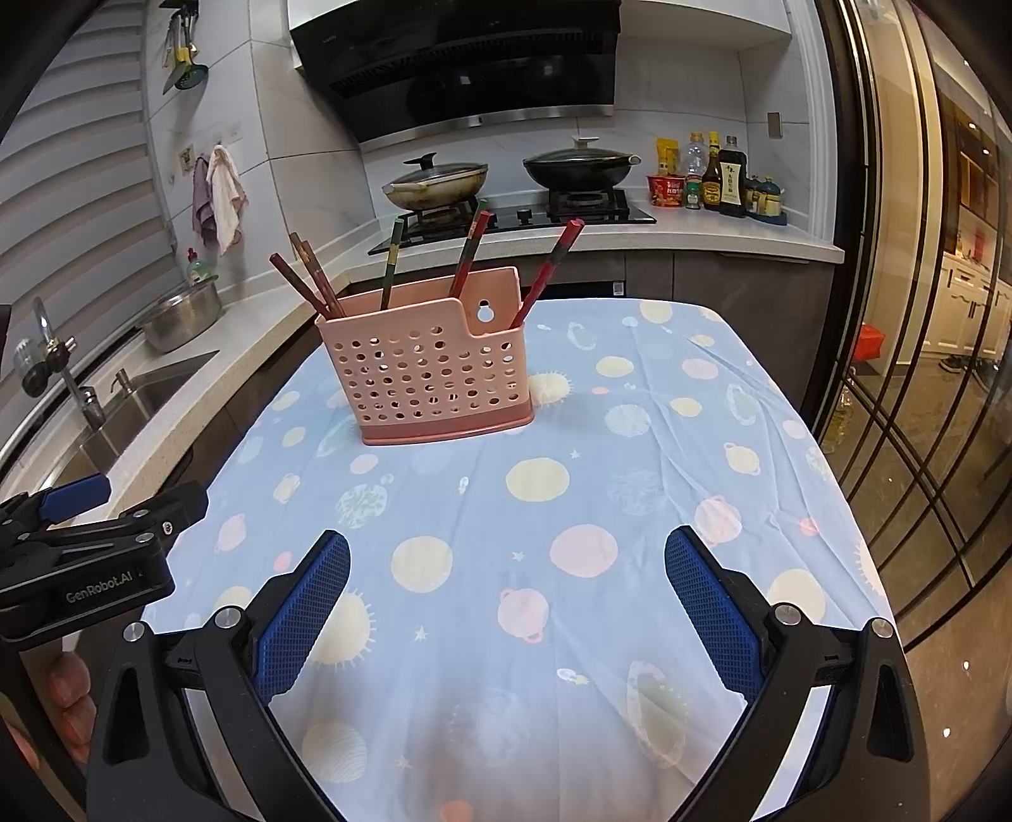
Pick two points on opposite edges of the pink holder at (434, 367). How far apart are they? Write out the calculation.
Actual size ≈ 15.9 cm
Opposite edges: (414, 283), (442, 440)
Size in the image = √((442 − 414)² + (440 − 283)²) = 159 px
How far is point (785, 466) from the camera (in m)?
0.299
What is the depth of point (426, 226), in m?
1.026
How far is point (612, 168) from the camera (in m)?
0.833
